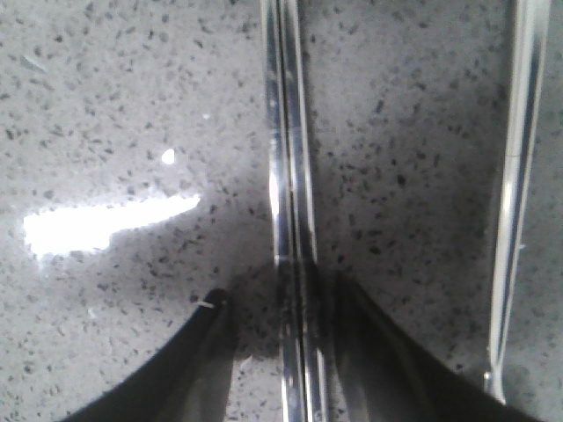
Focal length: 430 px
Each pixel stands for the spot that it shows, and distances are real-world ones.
pixel (18, 147) → pixel (202, 101) length ... 2 inches.
pixel (202, 101) z-depth ... 4 inches.
estimated depth of pixel (379, 344) ... 3 inches.
pixel (483, 42) → pixel (423, 117) length ... 1 inch.
estimated depth of pixel (318, 346) ... 5 inches.
depth at pixel (423, 117) ... 5 inches.
measured distance pixel (405, 255) to pixel (379, 344) ... 2 inches.
